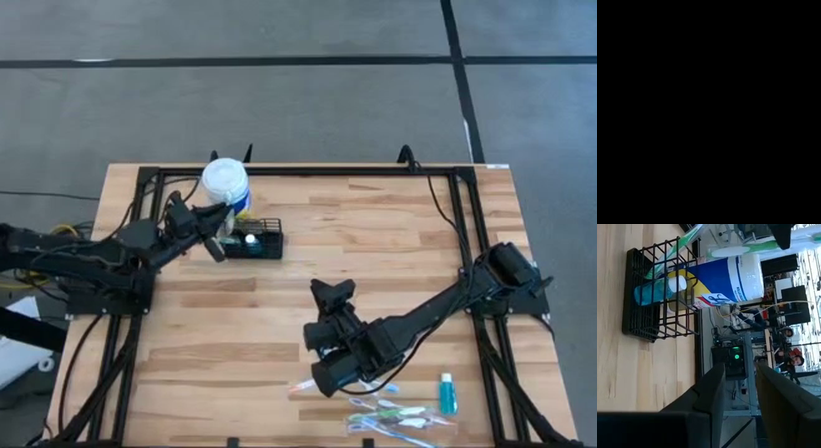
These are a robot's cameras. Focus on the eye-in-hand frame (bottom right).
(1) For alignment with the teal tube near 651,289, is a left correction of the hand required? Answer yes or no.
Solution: Yes
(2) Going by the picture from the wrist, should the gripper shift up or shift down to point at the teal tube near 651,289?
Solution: up
